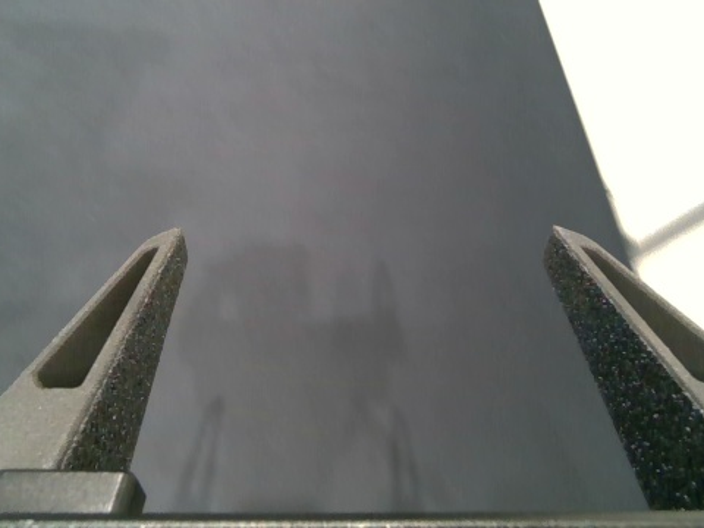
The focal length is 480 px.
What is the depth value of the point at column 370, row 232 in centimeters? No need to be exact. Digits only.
31
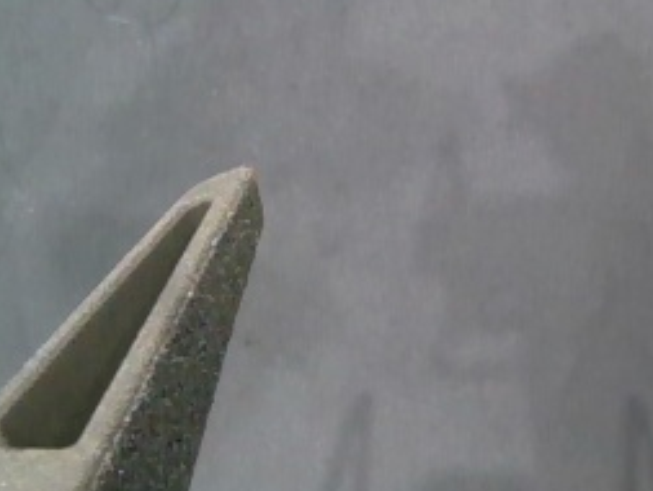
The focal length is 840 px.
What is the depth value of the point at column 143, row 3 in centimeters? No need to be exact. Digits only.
37
